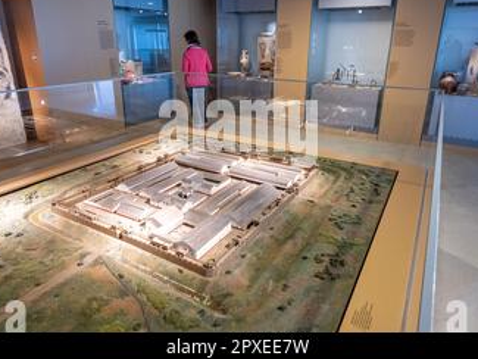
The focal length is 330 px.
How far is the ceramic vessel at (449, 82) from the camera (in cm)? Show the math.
Edge pixels: (448, 71), (448, 93)
Physical span ≈ 30.9 cm
Span in pixels = 93 - 71 = 22 px
Depth = focal length × physical span / span in pixels = 330 × 30.9 / 22 = 463.5 cm
